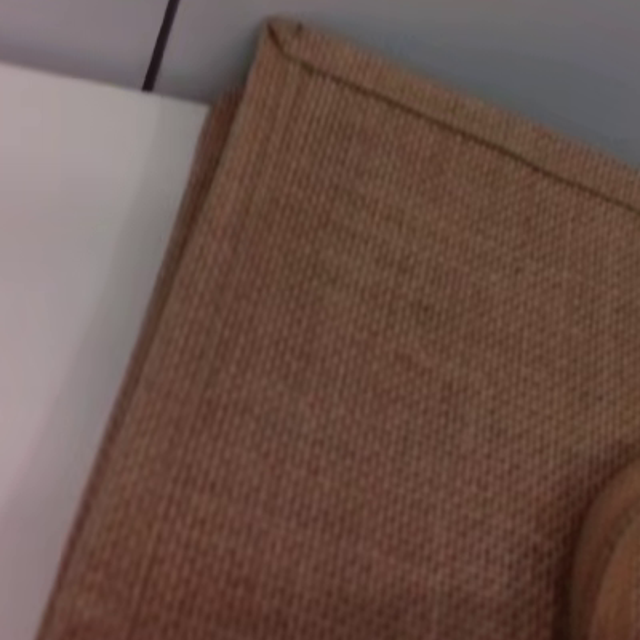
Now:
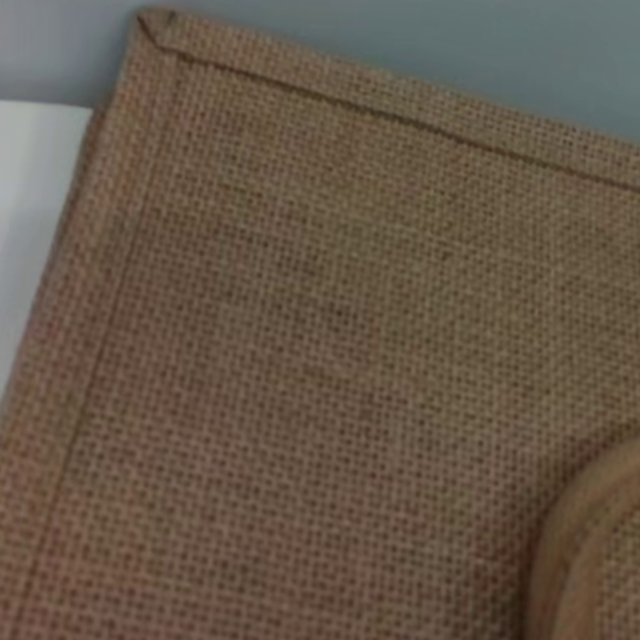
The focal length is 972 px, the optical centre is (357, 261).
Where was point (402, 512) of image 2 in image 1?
[474, 487]
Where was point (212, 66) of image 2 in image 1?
[329, 77]
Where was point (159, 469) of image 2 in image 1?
[273, 425]
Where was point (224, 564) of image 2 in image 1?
[326, 512]
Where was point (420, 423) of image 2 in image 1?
[491, 412]
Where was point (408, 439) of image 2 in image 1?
[481, 425]
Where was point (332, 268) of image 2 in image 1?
[422, 268]
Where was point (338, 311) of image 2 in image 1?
[425, 307]
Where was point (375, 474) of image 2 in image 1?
[452, 452]
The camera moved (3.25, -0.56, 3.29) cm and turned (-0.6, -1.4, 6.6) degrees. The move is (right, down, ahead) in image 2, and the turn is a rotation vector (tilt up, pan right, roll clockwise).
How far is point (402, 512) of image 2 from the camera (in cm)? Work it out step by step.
Match in image 1: (474, 487)
Lens distortion: small
With the camera's turn undone = (474, 487) rotated by (0.6, 1.4, -6.6) degrees = (523, 461)
Shift in x = 523 - 402 = 121 px
Pixels from centre = 523 - 357 = 166 px
Depth = (focal length * move right - pixels from centre * move ahead) / shift = (972 * 3.25 - 166 * 3.29) / 121 = (3159 - 546.14) / 121 = 2612.86 / 121 = 21.6 cm
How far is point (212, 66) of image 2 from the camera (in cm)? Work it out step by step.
Match in image 1: (329, 77)
Lens distortion: small
With the camera's turn undone = (329, 77) rotated by (0.6, 1.4, -6.6) degrees = (331, 70)
Shift in x = 331 - 212 = 119 px
Pixels from centre = 331 - 357 = -26 px
Depth = (focal length * move right - pixels from centre * move ahead) / shift = (972 * 3.25 - (-26) * 3.29) / 119 = (3159 - (-85.54)) / 119 = 3244.54 / 119 = 27.3 cm
